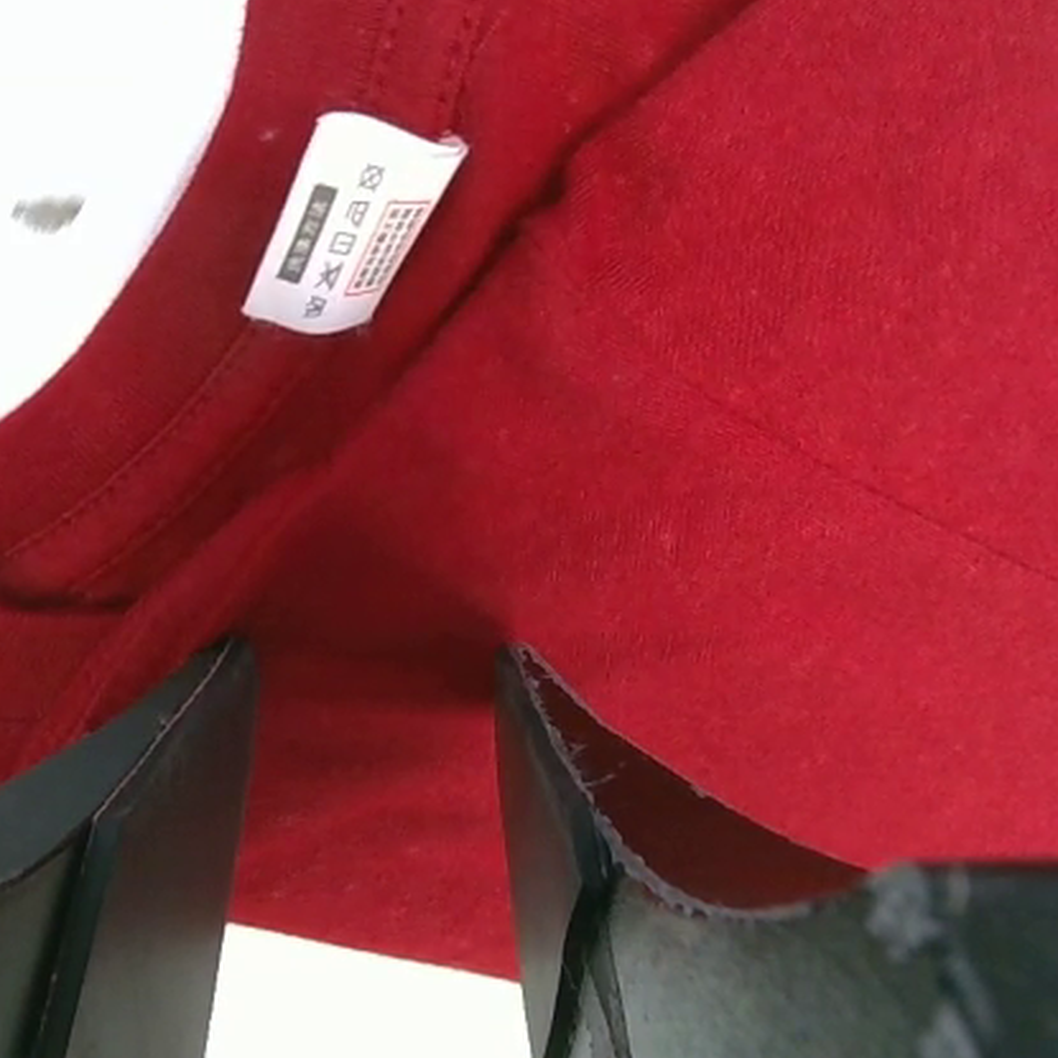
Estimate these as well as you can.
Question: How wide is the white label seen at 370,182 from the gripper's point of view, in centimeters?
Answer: 1.6 cm

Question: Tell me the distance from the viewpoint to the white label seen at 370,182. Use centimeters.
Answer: 11.6 cm

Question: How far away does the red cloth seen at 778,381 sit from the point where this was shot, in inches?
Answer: 5.5 in

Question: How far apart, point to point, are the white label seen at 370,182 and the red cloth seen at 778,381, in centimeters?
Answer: 6.5 cm

